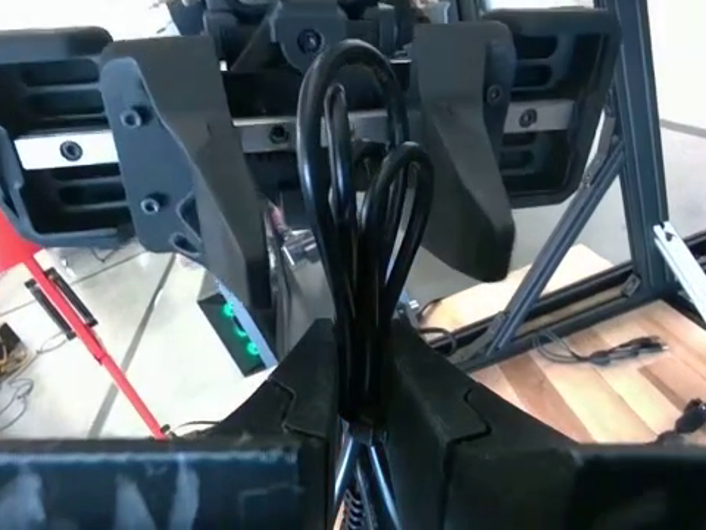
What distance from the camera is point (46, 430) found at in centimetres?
285.9

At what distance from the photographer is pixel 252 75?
0.469ft

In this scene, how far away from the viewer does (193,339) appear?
313.1 cm

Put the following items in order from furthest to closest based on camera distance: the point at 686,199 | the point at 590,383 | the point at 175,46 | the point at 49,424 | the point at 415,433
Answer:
the point at 49,424 → the point at 686,199 → the point at 590,383 → the point at 175,46 → the point at 415,433

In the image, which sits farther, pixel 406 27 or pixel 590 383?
pixel 590 383

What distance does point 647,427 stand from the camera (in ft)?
1.700

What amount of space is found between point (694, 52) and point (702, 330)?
11.310ft

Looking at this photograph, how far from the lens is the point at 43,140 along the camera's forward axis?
130 millimetres

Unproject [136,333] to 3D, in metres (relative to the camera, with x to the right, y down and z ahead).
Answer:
(-1.680, 0.530, 3.556)

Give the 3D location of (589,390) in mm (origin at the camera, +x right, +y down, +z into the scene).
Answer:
(278, 149, 583)

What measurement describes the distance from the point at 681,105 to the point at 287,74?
3.829 metres

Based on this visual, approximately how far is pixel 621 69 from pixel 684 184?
2422mm

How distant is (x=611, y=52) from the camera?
0.150m

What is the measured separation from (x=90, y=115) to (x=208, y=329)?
10.528 feet

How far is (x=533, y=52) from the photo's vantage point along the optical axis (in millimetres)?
155

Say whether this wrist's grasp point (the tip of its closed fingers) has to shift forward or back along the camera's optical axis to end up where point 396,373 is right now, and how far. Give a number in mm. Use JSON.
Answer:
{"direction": "back", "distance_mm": 29}

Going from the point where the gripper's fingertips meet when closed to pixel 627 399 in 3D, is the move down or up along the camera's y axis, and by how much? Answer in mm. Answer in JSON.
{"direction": "down", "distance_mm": 132}

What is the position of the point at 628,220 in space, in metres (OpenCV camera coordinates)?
(0.342, -0.056, 0.618)

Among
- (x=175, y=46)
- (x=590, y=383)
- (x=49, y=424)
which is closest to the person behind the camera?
(x=175, y=46)

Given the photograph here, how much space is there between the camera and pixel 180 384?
2.687m

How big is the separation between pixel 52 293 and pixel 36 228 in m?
0.393

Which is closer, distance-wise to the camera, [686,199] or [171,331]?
[686,199]

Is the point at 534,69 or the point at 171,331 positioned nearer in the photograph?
the point at 534,69

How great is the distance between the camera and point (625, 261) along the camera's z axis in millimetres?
709

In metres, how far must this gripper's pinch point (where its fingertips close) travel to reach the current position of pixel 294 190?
0.071

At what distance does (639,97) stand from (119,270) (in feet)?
17.380

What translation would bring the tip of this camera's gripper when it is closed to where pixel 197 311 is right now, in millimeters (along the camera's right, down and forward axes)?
(-1162, 326, 3364)
